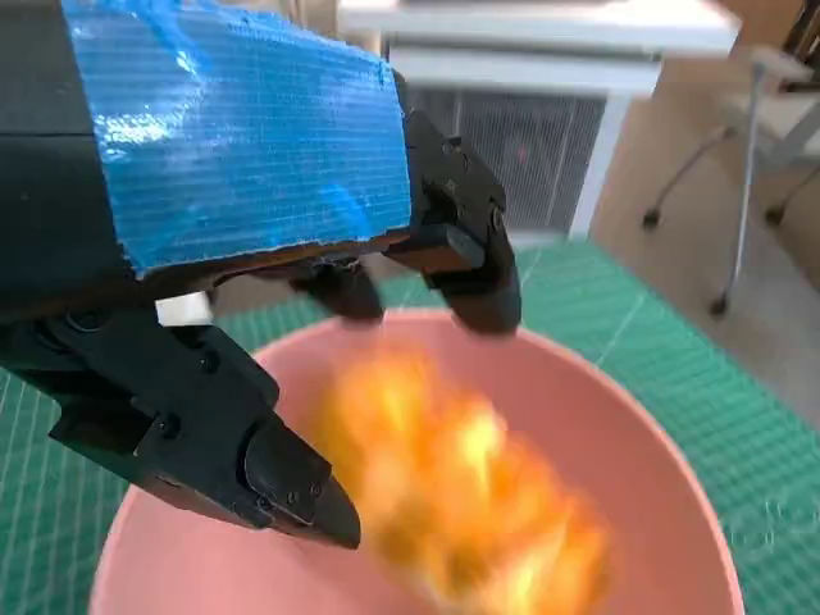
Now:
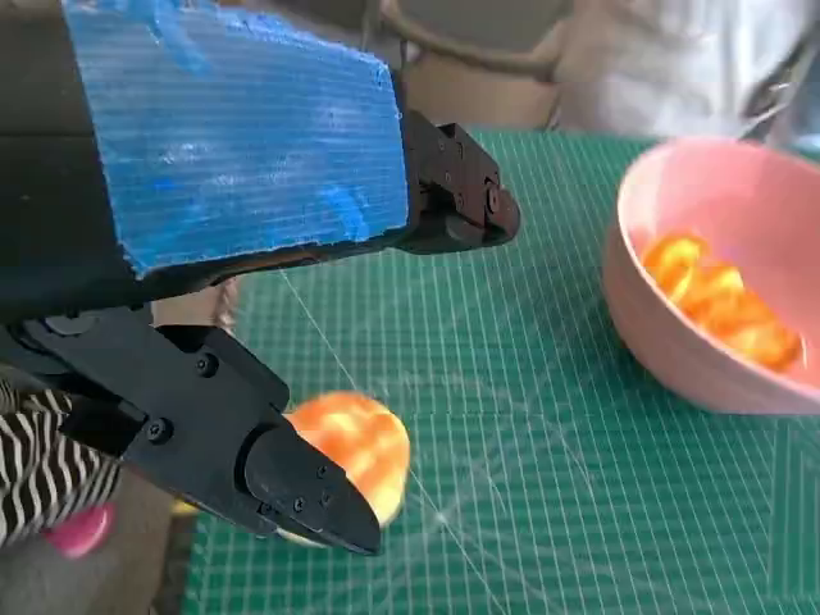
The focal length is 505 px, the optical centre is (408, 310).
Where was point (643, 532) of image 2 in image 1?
out of view
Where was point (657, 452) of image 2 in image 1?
out of view
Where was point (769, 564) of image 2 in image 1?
out of view
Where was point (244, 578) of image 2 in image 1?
out of view
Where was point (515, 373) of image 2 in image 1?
out of view
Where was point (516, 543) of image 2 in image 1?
out of view
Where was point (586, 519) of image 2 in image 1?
out of view
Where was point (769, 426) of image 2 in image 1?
out of view
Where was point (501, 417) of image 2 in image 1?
out of view
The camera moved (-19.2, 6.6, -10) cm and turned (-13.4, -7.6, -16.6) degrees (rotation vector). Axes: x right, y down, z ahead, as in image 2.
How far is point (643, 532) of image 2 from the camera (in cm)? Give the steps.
Match in image 1: out of view, so can't triangulate
Depth by eye ≈ 27.0 cm
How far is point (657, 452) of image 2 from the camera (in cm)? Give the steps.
Match in image 1: out of view, so can't triangulate
Depth by eye ≈ 29.7 cm
